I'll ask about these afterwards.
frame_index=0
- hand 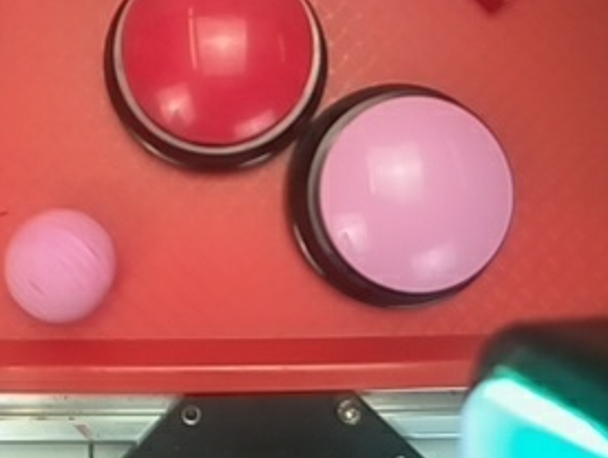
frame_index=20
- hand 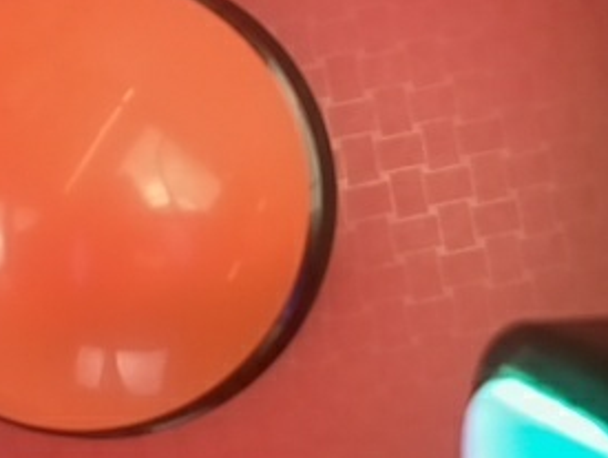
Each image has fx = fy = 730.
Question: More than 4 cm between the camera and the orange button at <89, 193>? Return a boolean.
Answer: true

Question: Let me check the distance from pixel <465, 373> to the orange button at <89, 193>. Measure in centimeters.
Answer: 8.3

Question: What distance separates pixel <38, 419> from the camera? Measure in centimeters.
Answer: 10.5

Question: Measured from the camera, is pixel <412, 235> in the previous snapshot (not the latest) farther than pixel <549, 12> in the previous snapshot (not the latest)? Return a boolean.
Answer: false

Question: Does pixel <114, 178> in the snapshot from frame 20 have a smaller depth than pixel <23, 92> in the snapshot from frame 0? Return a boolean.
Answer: true

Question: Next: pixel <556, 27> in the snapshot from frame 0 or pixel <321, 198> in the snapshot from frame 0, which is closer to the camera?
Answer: pixel <321, 198> in the snapshot from frame 0

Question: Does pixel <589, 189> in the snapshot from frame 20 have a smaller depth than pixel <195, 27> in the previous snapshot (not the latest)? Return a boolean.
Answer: true

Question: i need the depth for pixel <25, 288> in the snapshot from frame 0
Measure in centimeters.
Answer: 25.9

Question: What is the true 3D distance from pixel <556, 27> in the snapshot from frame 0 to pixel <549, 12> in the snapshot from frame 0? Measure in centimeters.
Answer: 0.7

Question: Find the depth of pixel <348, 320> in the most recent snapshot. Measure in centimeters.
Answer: 14.3

